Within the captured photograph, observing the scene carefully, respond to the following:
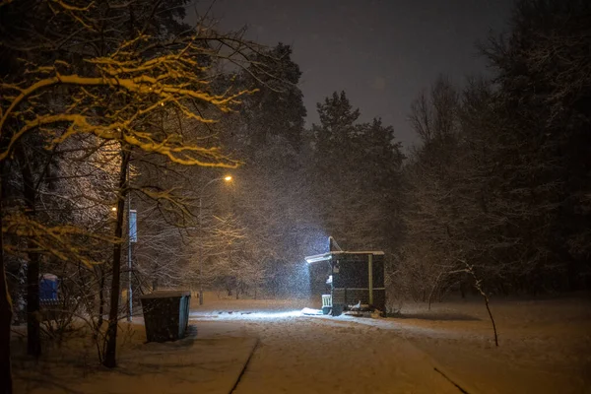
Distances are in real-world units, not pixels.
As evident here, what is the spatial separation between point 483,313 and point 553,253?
7694mm

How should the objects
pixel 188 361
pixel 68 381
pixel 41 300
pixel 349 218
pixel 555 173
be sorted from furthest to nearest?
pixel 349 218, pixel 555 173, pixel 41 300, pixel 188 361, pixel 68 381

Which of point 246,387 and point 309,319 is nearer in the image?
point 246,387

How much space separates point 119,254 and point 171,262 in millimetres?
16620

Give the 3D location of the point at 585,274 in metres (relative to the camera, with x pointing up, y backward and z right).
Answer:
(-4.08, -24.14, 15.30)

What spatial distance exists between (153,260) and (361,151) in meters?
35.8

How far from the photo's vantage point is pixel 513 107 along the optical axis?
2773 cm

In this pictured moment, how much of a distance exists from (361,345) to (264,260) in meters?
28.1

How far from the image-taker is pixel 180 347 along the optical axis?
10.1 meters

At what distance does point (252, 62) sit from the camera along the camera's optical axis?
20.3 feet

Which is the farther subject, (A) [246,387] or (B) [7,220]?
(A) [246,387]

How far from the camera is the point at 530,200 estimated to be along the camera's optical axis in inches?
1096

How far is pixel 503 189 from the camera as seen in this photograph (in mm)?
29312

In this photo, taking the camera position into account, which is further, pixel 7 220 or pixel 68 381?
pixel 68 381

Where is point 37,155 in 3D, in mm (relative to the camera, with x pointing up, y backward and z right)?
(809, -8844, -4976)

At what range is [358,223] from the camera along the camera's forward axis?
42.4 m

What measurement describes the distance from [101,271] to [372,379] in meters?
5.04

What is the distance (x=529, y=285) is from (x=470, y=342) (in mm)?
22370

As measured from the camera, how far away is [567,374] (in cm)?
758

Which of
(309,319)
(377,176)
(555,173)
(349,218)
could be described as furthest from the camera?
(377,176)

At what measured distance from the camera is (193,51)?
7.08 meters

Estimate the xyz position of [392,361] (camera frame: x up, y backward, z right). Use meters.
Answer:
(-3.16, -8.82, 1.87)

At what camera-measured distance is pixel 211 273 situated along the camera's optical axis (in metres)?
30.6
